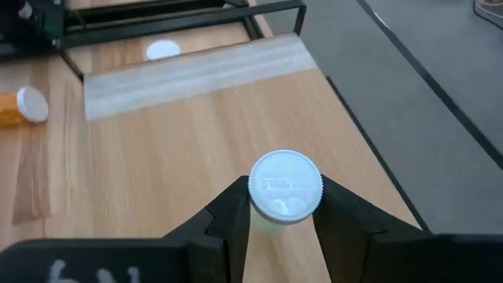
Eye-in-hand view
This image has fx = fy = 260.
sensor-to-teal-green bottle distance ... 0.09 metres.
